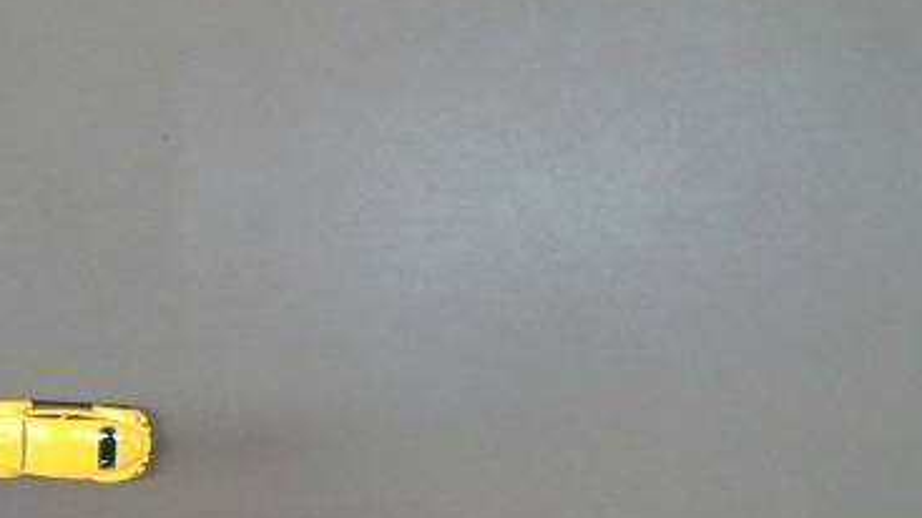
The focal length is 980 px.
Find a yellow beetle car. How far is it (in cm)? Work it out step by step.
Pixel: (94, 443)
Opposite edges: (61, 480), (65, 404)
Span in pixels = sqrt((65 - 61)^2 + (480 - 404)^2) = 76 px
True span ≈ 4.4 cm
Depth = focal length * true span / span in pixels = 980 * 4.4 / 76 = 56.7 cm
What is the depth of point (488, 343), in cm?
59.4
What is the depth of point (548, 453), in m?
0.599
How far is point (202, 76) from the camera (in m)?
0.580
